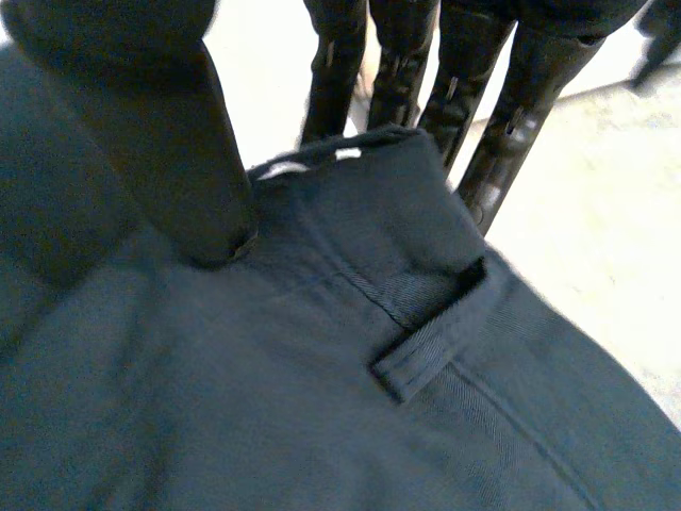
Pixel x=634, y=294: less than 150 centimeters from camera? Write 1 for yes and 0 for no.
1

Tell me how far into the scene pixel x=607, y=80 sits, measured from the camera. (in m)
0.788 meters

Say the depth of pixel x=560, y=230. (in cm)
70.4 centimeters

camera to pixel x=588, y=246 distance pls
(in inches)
26.4 inches

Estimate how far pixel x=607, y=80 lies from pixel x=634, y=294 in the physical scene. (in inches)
17.1 inches

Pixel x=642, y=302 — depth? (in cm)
60.0 centimeters

